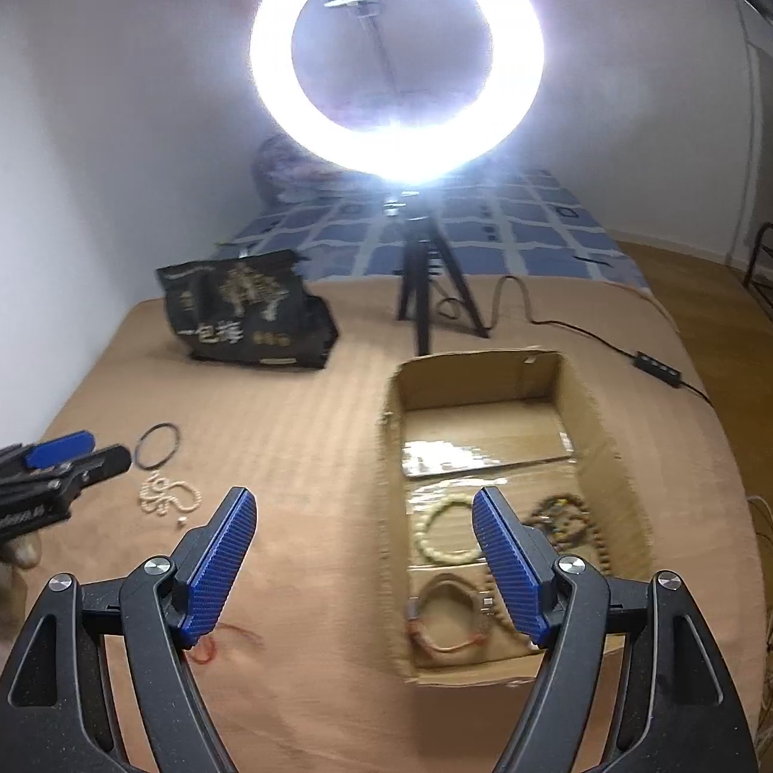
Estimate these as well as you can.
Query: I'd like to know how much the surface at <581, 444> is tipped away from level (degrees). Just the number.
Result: 79
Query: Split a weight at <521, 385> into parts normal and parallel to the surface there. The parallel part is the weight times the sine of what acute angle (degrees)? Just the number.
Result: 85
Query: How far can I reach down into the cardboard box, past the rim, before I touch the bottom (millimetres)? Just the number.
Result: 56
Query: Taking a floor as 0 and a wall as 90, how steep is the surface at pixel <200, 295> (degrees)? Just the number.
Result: 80
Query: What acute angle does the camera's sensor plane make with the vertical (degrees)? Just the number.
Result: 44
